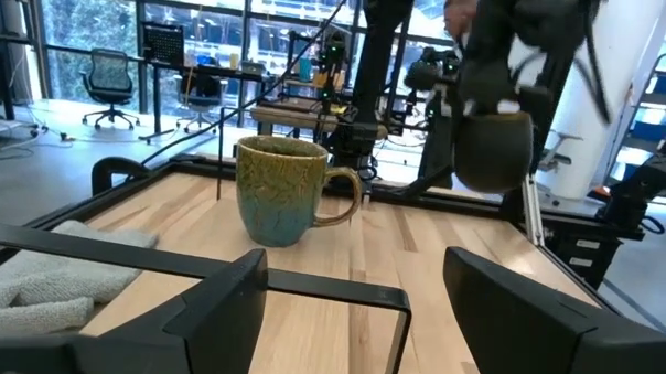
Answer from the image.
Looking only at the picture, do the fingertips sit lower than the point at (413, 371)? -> No.
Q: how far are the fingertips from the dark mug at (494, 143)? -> 44.2 cm.
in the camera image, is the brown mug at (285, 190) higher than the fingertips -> Yes.
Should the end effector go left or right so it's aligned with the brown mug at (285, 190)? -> Left.
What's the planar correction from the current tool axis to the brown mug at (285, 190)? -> 5.0 cm to the left and 6.5 cm down.
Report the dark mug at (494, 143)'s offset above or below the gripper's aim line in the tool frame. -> 3.4 cm down.
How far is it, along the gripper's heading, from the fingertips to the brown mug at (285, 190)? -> 27.2 cm.
